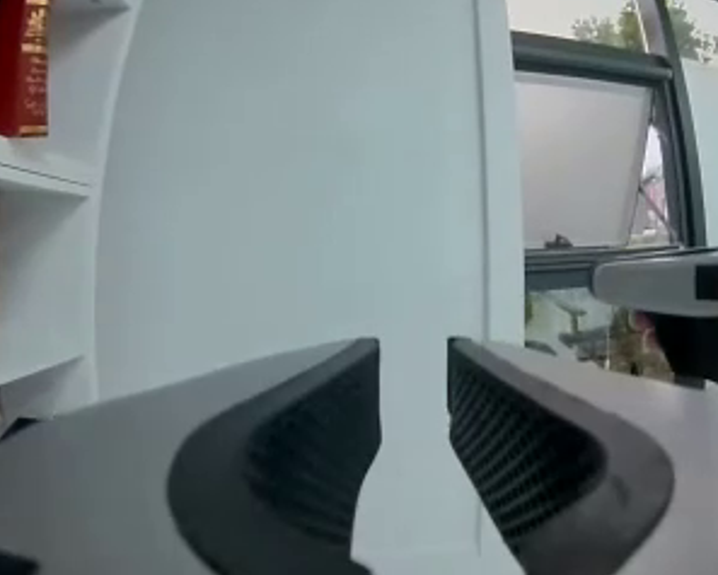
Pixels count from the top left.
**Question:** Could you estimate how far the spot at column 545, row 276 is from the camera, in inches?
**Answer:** 45.7 inches from the camera.

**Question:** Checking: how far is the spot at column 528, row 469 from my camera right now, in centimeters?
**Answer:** The depth is 8.0 centimeters.

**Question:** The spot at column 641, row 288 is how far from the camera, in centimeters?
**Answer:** The depth is 16.8 centimeters.

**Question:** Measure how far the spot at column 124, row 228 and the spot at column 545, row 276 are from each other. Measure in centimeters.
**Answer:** approx 125.6 centimeters

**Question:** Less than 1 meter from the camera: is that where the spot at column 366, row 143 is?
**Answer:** yes

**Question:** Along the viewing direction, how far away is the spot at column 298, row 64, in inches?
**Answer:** 31.6 inches from the camera.

